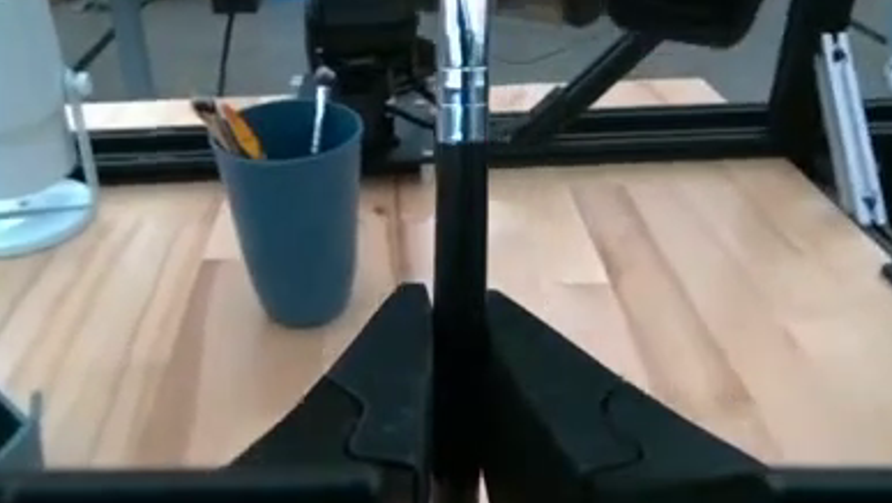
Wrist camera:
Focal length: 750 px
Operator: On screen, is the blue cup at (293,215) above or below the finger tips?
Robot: Above.
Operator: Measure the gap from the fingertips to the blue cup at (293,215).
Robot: Roughly 30.4 centimetres.
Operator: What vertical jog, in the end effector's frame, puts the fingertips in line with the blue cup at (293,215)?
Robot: 9.3 centimetres down.
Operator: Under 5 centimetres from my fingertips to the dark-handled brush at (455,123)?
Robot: yep
